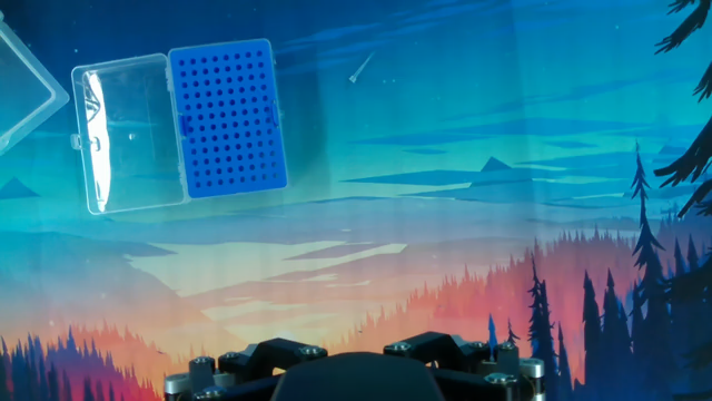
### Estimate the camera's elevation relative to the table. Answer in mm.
about 445 mm

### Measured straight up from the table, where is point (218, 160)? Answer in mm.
about 25 mm

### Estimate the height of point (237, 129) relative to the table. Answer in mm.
about 34 mm

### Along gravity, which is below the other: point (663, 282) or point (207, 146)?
point (663, 282)

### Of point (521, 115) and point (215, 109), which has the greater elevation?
point (215, 109)

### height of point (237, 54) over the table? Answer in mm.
about 33 mm

